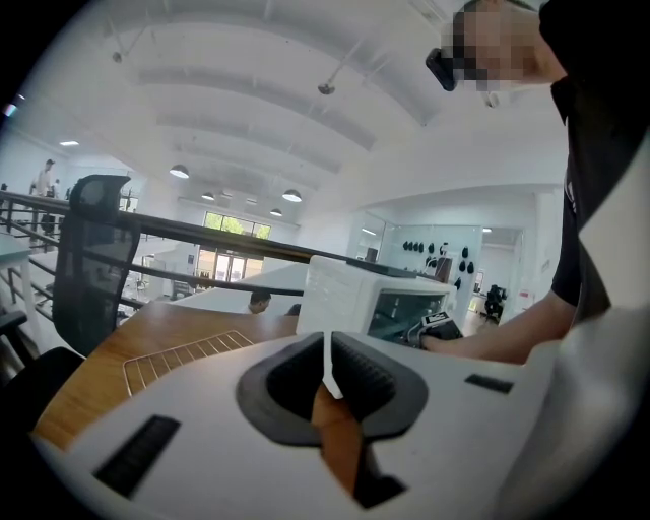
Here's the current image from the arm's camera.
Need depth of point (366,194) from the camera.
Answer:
313.2cm
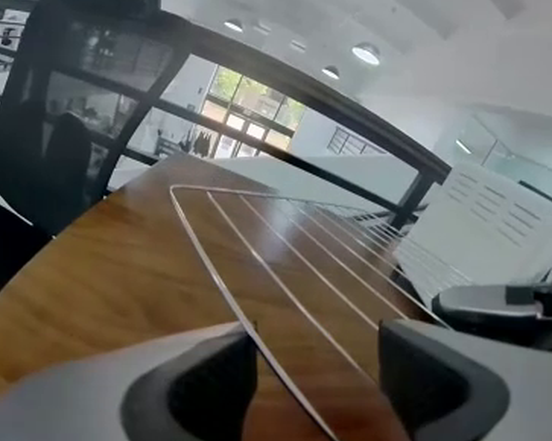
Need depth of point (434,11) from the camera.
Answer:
232.2cm
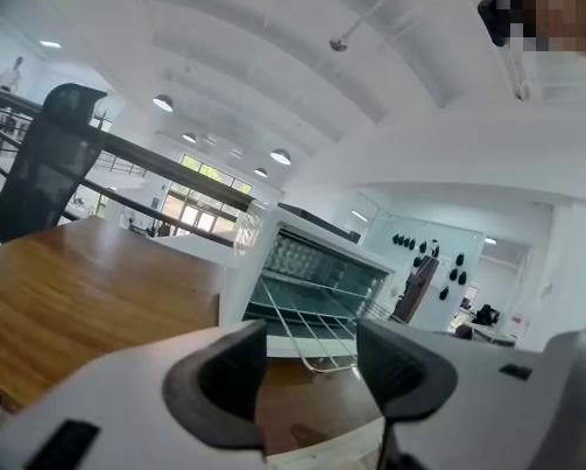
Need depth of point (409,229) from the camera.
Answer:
375.3cm
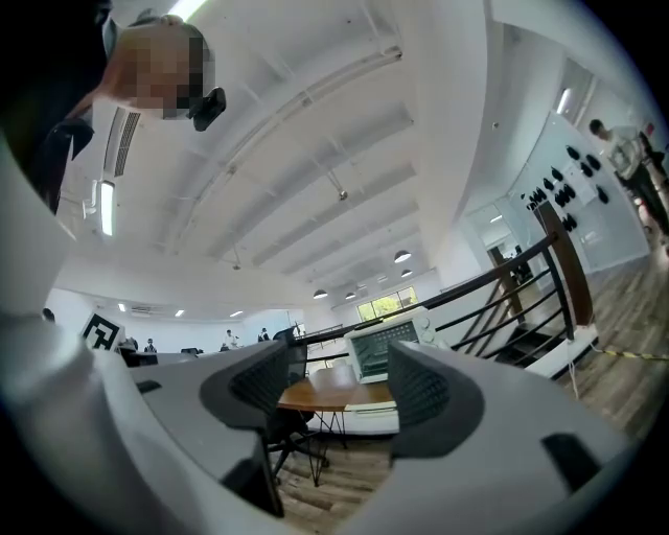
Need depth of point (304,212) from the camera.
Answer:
378.1cm
